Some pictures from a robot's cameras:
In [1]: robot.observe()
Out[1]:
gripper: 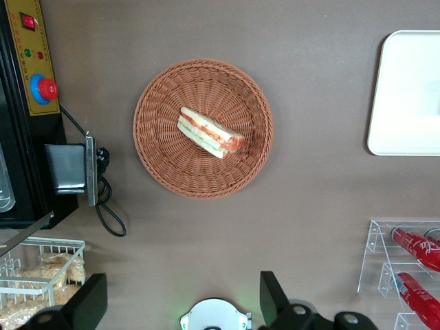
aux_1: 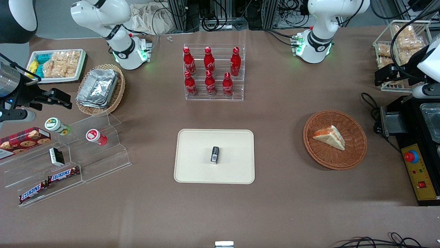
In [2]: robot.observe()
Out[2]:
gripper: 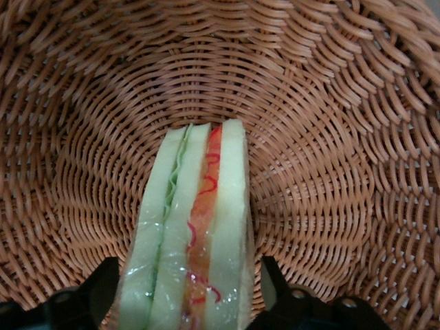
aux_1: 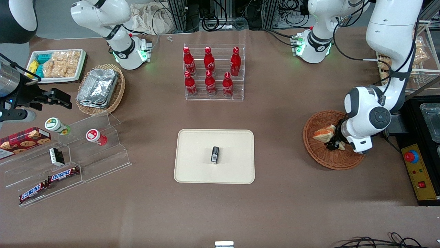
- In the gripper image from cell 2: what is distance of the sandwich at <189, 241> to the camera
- roughly 0.139 m
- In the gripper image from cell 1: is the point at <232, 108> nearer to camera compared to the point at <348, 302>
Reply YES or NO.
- YES
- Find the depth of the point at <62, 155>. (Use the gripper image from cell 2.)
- roughly 0.202 m
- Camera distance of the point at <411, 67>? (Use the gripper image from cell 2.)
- roughly 0.133 m
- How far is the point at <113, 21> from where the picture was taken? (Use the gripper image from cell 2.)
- roughly 0.159 m
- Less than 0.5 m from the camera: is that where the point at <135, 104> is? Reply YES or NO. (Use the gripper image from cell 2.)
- YES
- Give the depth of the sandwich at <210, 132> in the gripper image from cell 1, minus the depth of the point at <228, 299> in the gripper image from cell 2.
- 0.403 m
